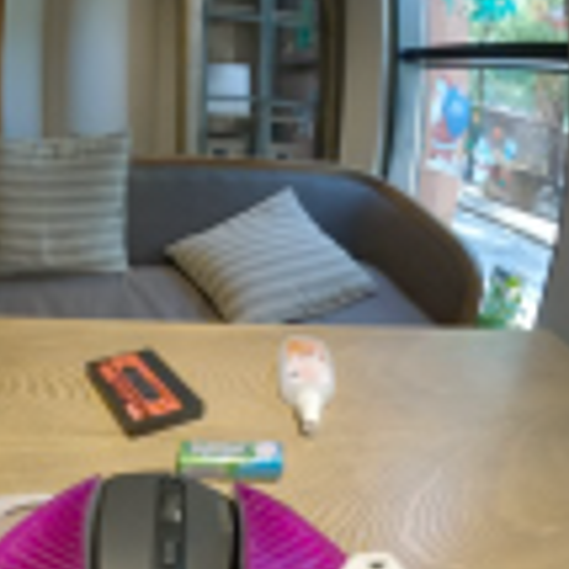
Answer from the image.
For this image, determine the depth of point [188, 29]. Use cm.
About 204.9 centimeters.
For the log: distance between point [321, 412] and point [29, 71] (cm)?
259.9 centimeters or so.
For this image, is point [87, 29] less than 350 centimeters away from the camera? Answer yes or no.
yes
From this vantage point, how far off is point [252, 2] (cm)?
211.8 centimeters.
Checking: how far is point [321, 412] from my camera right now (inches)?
Somewhere near 18.5 inches.
